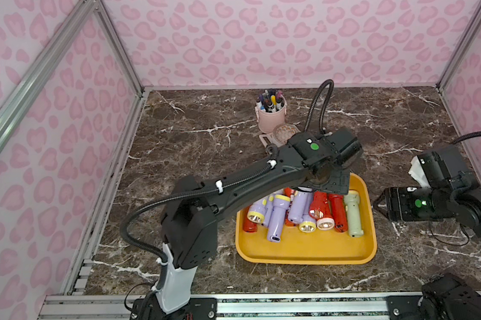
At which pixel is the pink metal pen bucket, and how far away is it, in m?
(269, 123), 1.037 m
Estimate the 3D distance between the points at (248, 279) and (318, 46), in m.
0.769
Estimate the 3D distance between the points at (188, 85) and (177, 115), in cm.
16.5
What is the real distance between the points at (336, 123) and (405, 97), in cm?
30.2
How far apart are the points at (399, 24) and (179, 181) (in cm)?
90.2
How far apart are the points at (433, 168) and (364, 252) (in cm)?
39.2
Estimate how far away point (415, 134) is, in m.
1.091
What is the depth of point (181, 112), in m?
1.159
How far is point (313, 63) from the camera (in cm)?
118.6
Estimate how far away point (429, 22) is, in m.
1.061
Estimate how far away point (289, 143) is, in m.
0.569
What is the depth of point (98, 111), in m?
1.026
